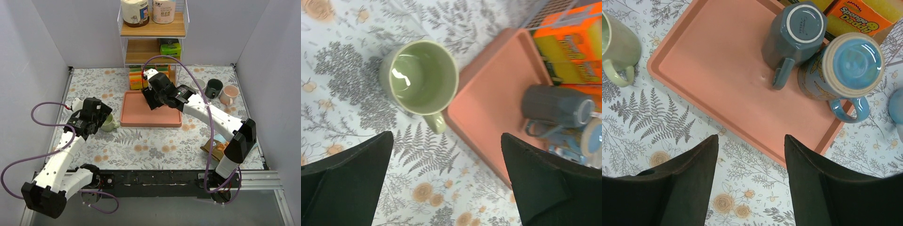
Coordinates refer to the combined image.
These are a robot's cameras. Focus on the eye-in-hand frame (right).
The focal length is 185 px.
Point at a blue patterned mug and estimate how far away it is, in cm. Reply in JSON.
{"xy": [848, 64], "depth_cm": 23.0}
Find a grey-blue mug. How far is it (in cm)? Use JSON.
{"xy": [794, 30], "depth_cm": 22.7}
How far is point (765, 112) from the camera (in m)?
0.344
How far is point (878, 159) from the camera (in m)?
0.382
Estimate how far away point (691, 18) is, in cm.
31.9
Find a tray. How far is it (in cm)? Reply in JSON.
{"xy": [719, 66], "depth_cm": 33.3}
